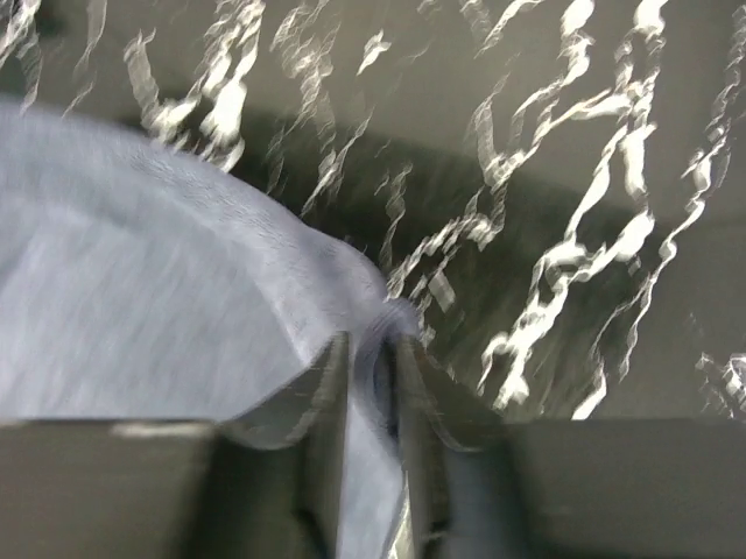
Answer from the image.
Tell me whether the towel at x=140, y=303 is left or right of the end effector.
The towel at x=140, y=303? left.
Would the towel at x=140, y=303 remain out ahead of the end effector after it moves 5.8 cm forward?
Yes
